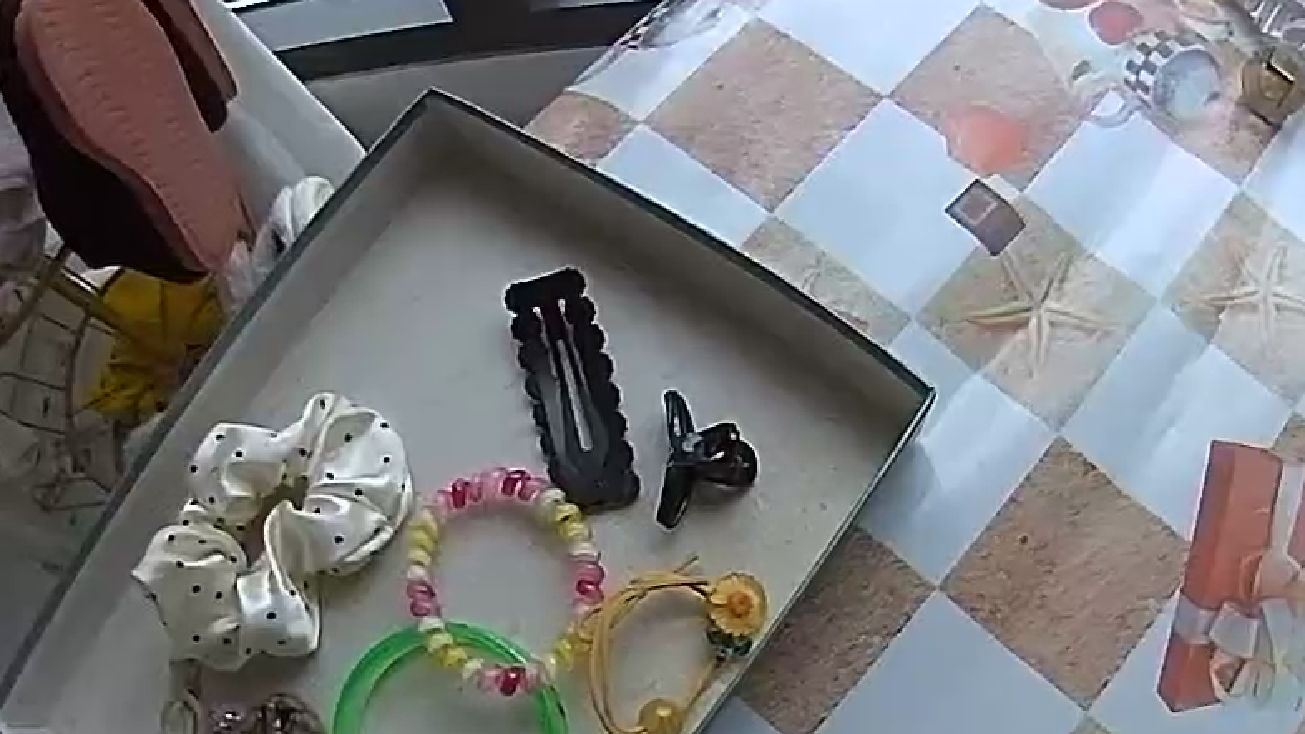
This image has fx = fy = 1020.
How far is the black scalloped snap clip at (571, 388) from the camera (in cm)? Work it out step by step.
Actual span ≈ 8.1 cm
Edges: (542, 278), (603, 509)
Span in the image = √((603 − 542)² + (509 − 278)²) = 239 px
Distance from the camera = focal length × actual span / span in the image = 1020 × 8.1 / 239 = 34.6 cm
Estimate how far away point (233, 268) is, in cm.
75.8
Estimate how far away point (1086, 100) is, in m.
0.357
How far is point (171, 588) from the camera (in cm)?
27.7
